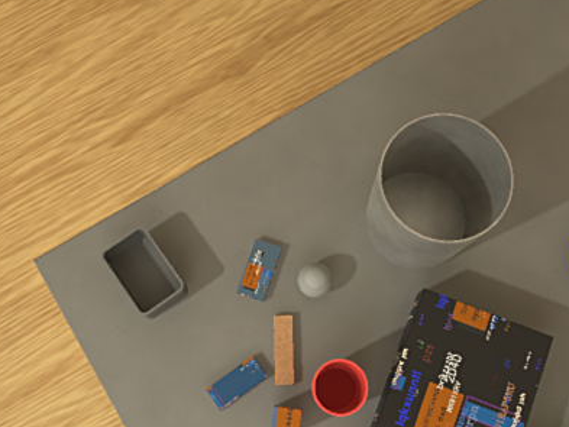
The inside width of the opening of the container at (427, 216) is 5.0 inches.
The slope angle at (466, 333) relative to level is 0 degrees.
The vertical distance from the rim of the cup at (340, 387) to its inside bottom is 3.2 inches.
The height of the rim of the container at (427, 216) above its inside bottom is 7.3 inches.
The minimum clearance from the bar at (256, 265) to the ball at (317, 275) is 1.2 inches.
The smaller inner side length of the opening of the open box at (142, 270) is 2.1 inches.
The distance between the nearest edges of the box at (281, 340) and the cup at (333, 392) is 0.8 inches.
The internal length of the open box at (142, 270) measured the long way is 3.3 inches.
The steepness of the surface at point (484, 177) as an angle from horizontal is 89 degrees.
